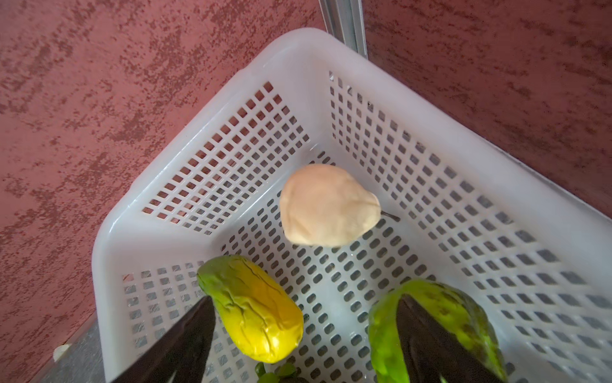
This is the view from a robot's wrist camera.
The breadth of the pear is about 0.085m.
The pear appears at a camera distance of 0.168m.
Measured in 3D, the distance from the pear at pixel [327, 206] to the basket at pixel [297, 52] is 0.117m.
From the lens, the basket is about 0.172m away.
